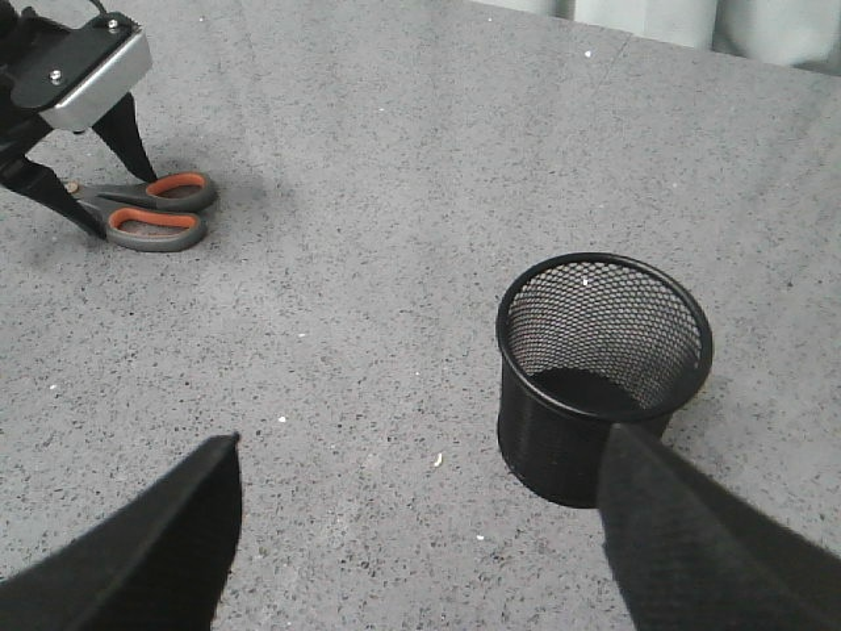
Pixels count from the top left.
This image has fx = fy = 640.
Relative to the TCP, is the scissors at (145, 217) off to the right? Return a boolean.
False
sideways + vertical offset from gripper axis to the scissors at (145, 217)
It's 0.194 m to the left and 0.034 m down.
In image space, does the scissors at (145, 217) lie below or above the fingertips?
In the 2D image, the scissors at (145, 217) is above the fingertips.
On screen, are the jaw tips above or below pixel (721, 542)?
In the picture, the jaw tips are above pixel (721, 542).
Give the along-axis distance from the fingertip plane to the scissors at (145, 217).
Still 0.354 m.
